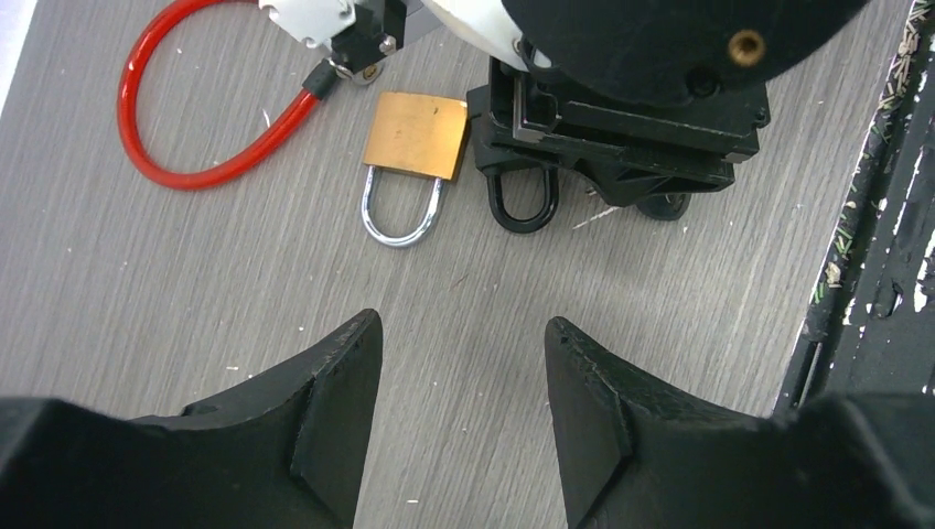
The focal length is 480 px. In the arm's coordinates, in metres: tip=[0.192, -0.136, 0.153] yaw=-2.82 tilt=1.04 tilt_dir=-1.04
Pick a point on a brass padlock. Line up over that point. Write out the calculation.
Brass padlock: at (420, 121)
Where the gripper would land: (543, 327)
Offset right in the image ≈ -0.071 m
Offset up in the image ≈ 0.129 m
Image right, in the arm's axes = (cos(yaw), sin(yaw)) = (cos(-2.82), sin(-2.82)) = (-0.949, -0.316)
Image up, in the arm's axes = (-sin(yaw), cos(yaw)) = (0.316, -0.949)
Move = offset right × image right + offset up × image up = -0.071 × (-0.949, -0.316) + 0.129 × (0.316, -0.949) = (0.108, -0.100) m
New position = tip + move = (0.192, -0.136) + (0.108, -0.100) = (0.300, -0.236) m
Distance to move = √(0.108² + (-0.100)²) = 0.147 m
Lined up to begin with (within 0.02 m)? 0.147 ≥ 0.02, so no
